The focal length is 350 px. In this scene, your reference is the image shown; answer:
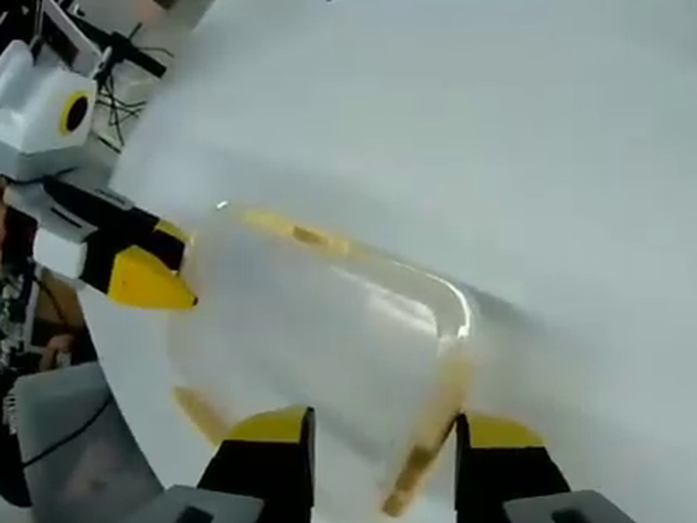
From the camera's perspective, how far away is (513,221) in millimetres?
170

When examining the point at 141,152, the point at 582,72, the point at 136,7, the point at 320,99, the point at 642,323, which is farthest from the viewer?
the point at 136,7

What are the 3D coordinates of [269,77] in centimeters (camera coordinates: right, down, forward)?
(-8.8, -19.7, 33.9)

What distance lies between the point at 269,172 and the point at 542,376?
253 millimetres

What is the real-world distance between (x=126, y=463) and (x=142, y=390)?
120 millimetres

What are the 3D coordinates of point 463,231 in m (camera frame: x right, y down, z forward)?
(0.062, -0.016, 0.185)

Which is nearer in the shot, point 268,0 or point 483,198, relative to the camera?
point 483,198

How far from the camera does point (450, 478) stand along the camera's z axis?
0.15 m

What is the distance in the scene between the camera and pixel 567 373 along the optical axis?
0.452 feet

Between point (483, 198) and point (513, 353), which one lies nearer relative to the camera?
point (513, 353)

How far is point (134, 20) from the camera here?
3816 mm

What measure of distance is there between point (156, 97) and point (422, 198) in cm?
66.5

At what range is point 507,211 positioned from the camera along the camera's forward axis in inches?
6.81

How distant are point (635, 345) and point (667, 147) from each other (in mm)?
108

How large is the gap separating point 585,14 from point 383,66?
0.17 m

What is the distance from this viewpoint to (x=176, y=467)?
288 millimetres

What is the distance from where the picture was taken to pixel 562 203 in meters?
0.16

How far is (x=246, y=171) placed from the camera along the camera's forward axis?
1.024 ft

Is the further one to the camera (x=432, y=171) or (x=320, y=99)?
(x=320, y=99)

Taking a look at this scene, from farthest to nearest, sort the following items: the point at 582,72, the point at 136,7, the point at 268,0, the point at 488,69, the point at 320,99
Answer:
the point at 136,7
the point at 268,0
the point at 320,99
the point at 488,69
the point at 582,72

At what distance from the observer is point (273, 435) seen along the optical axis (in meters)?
0.09

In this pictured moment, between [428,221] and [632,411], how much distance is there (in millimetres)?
152

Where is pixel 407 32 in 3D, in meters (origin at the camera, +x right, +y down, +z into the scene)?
(0.045, -0.190, 0.245)
